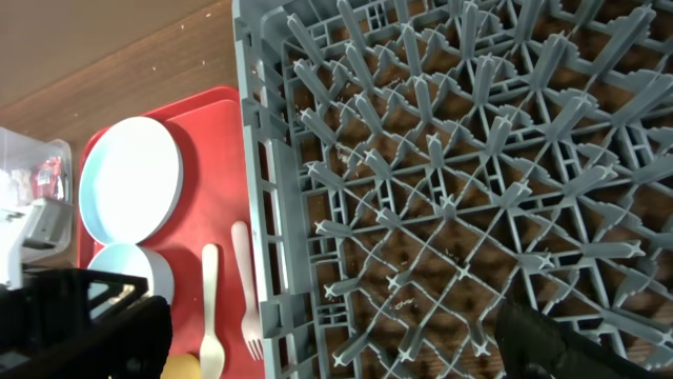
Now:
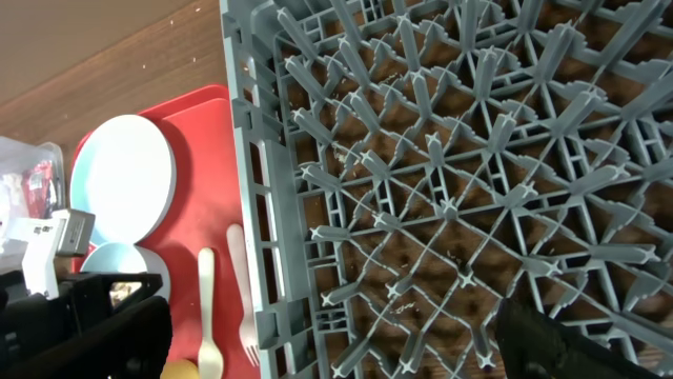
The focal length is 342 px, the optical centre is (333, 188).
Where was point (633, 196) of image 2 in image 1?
[622, 198]
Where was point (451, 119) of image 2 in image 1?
[451, 122]
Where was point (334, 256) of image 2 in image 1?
[336, 252]
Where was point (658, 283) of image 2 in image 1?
[646, 280]
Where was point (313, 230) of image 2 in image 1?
[318, 224]
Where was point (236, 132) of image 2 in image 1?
[245, 130]
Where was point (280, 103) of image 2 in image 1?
[286, 105]
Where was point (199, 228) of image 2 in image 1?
[204, 226]
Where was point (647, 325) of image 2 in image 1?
[637, 320]
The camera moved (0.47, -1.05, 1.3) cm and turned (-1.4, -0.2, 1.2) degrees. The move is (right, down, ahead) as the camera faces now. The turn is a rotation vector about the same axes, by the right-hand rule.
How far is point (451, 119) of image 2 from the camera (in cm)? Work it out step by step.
Match in image 1: (451, 122)
Lens distortion: small
Without the rotation = (451, 122) rotated by (1.4, 0.2, -1.2) degrees = (451, 111)
Parallax in y = 111 − 119 = -8 px, too small to triangulate
Estimated depth ≈ 32.1 cm
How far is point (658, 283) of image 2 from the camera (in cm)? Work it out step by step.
Match in image 1: (646, 280)
Lens distortion: small
Without the rotation = (646, 280) rotated by (1.4, 0.2, -1.2) degrees = (648, 265)
Parallax in y = 265 − 283 = -18 px
Pixels from centre = 265 − 188 = 77 px
Depth = (focal length × move down − pixels from centre × move ahead) / parallax = (342 × (-1.05) − 77 × 1.3) / (-18) = (-359.1 − 100.1) / (-18) = -459.2 / (-18) = 25.5 cm
